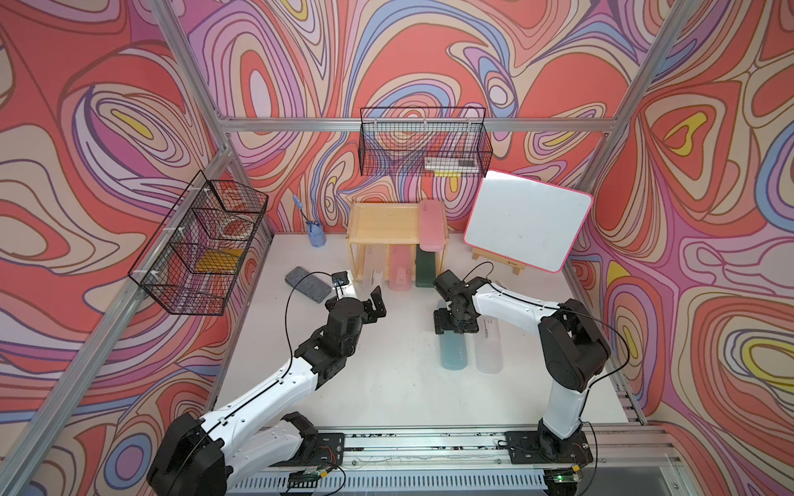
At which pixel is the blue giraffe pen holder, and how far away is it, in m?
(317, 237), 1.147 m
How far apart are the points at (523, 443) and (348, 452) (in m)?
0.436
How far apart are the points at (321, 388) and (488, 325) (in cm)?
56.6
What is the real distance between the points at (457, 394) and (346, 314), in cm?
44.8
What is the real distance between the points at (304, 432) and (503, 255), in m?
0.823
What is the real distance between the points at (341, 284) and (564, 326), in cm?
45.1
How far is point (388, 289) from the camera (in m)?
1.039
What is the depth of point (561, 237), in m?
0.989
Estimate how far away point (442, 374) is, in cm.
88.0
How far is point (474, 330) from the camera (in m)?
0.852
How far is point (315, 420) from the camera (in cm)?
84.6
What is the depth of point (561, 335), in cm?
49.3
